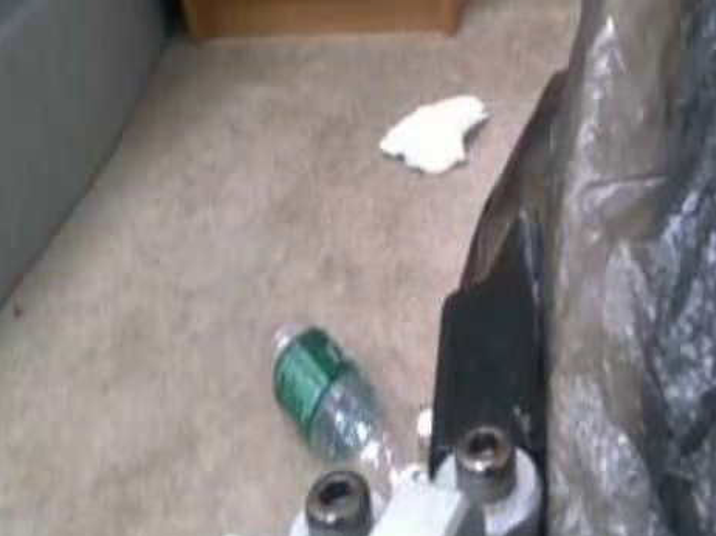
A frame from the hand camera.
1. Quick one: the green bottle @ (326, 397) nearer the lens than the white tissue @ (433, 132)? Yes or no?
yes
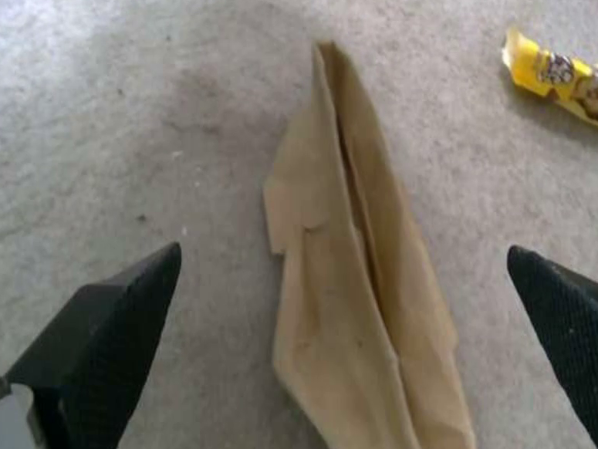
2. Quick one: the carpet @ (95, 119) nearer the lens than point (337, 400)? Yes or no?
no
